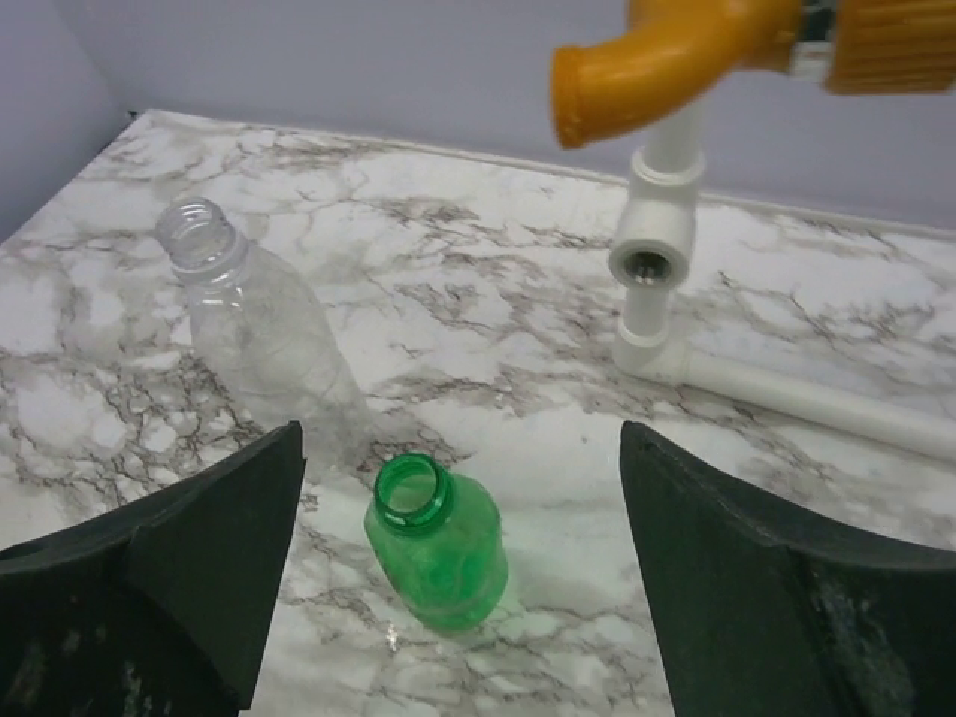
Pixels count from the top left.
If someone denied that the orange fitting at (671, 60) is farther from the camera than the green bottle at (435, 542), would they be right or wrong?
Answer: right
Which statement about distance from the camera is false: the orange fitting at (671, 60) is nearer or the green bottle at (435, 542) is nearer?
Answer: the green bottle is nearer
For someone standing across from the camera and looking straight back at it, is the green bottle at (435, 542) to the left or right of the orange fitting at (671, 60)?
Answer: right
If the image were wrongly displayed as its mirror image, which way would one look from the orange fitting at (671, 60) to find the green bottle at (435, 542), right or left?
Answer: right
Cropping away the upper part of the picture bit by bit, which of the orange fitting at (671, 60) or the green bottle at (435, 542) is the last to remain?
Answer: the green bottle
